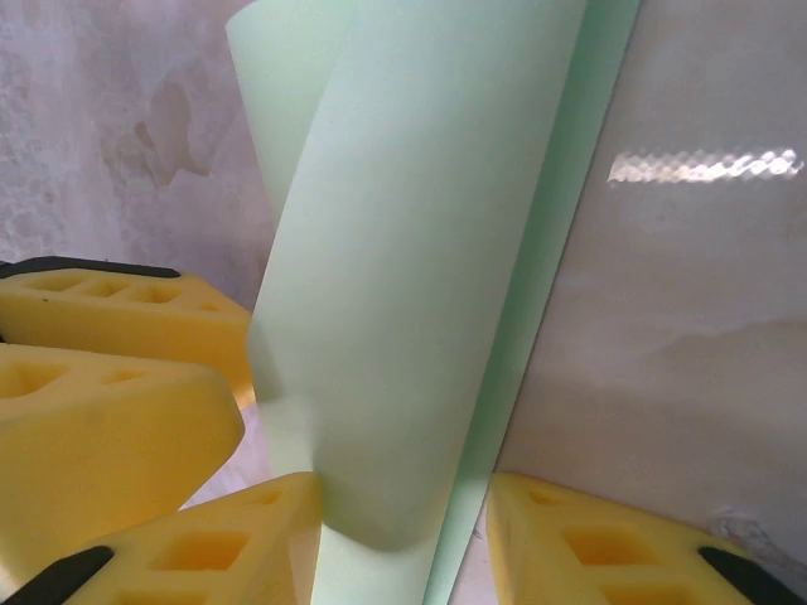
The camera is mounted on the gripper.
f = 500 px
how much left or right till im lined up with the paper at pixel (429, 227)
Right 0.3 cm.
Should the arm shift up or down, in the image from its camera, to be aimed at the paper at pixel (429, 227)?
Up.
